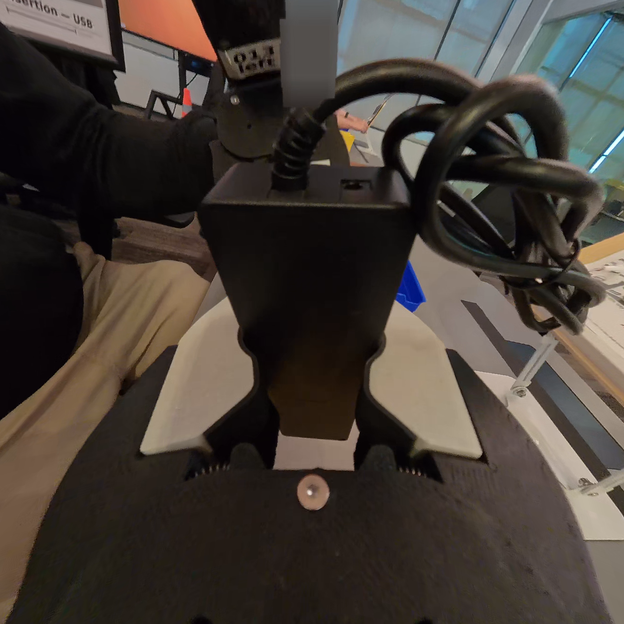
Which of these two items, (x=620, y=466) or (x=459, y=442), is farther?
(x=620, y=466)

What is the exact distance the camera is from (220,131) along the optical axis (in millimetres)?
173

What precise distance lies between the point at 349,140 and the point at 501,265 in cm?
201.7

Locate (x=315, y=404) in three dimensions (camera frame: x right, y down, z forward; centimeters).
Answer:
(0.2, 4.1, 11.7)

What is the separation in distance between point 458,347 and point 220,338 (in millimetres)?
525

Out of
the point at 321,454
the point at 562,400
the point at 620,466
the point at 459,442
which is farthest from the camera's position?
the point at 562,400

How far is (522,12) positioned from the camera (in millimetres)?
3508

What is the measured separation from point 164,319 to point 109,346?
83mm

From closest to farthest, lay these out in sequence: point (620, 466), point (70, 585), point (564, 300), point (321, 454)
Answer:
point (70, 585) < point (564, 300) < point (321, 454) < point (620, 466)

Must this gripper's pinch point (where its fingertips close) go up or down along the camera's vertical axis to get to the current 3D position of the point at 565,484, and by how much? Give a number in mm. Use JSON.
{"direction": "down", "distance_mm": 229}

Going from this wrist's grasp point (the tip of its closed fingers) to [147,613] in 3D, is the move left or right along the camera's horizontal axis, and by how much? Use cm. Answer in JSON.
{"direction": "left", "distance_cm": 2.4}

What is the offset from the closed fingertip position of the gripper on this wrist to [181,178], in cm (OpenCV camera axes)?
(-17.1, -16.4, 19.8)

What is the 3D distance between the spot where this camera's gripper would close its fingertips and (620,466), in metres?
0.574

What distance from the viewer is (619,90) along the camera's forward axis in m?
3.994

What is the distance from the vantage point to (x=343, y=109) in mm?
3927

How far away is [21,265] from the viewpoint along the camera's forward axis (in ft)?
0.839

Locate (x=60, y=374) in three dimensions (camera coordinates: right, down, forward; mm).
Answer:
(-261, 65, 272)

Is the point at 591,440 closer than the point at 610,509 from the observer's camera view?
No

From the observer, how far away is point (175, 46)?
9.054 ft

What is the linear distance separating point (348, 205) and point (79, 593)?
0.078 m

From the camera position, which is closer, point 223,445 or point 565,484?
point 223,445

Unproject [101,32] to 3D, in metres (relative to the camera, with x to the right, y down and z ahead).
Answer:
(-0.422, -0.561, 0.524)

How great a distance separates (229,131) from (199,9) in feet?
0.195

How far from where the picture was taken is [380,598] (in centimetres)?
3.8

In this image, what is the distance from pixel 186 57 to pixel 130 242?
2736 mm

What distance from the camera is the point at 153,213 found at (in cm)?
39.1

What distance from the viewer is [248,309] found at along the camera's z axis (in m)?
0.081
